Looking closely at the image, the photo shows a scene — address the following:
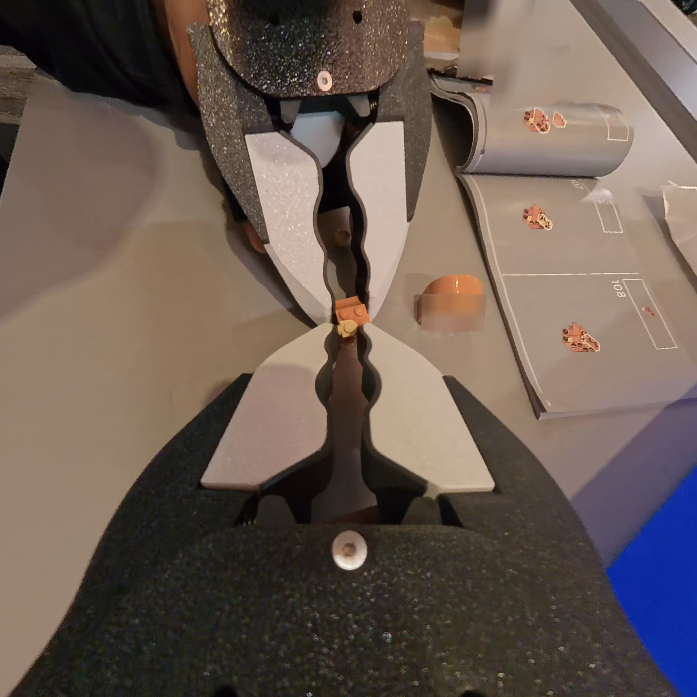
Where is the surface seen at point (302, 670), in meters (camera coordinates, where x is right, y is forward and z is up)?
(-0.006, 0.038, -0.042)

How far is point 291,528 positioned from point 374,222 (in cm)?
12.8

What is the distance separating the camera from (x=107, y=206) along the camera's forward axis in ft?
0.592

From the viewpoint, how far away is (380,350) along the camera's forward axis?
0.107 meters

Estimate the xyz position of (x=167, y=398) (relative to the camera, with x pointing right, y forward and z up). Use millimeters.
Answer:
(-91, 147, -25)

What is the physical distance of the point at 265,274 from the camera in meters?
0.179

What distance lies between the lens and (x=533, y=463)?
69 mm

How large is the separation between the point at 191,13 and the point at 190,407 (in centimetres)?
17.4

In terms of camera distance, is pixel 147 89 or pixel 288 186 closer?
pixel 288 186

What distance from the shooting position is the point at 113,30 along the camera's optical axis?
0.582ft

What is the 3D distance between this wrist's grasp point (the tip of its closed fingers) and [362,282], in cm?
2.7

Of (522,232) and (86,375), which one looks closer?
(86,375)

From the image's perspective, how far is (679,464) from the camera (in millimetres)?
171

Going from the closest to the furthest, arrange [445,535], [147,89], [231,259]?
[445,535]
[231,259]
[147,89]

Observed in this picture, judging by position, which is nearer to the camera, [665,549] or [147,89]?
[665,549]

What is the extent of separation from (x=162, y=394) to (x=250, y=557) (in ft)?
0.412

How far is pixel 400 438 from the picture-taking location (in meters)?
0.074

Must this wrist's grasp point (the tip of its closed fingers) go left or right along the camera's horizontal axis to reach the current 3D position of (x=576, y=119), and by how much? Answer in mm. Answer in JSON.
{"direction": "right", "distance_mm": 168}

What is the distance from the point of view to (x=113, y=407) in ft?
0.465

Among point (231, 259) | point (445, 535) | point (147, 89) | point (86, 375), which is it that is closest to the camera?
point (445, 535)

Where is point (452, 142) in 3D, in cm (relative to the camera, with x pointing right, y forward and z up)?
(8.8, 24.7, 17.5)

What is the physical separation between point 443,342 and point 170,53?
24.4cm

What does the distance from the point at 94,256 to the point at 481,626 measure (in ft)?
0.744

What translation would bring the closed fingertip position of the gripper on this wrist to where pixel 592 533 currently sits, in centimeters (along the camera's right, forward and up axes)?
(12.7, 0.7, -10.5)

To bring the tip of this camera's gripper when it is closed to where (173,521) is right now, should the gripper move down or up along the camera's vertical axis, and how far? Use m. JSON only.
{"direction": "down", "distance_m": 0.043}

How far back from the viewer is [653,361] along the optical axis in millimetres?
193

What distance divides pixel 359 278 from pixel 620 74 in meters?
0.441
